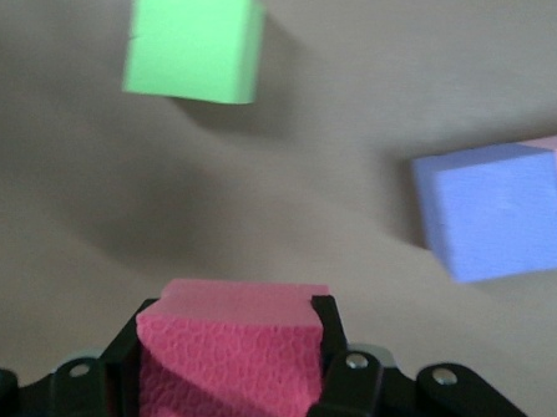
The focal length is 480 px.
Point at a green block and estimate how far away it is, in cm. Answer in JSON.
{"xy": [196, 34], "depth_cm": 24.4}
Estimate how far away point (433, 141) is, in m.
0.293
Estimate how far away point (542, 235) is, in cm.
23.4
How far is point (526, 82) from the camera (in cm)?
28.4
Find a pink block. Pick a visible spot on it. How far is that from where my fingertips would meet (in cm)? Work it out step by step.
Where the fingertips would meet: at (237, 316), depth ≈ 16.4 cm
Pink block: at (232, 369), depth ≈ 12.4 cm
Ahead = object depth - fingertip depth = 12.4 - 16.4 = -4.0 cm
Right of the fingertips ≈ 0.1 cm
Down from the fingertips ≈ -0.1 cm
Straight-line distance = √(ahead² + right² + down²) = √((-4.0)² + 0.1² + (-0.1)²) = 4.0 cm
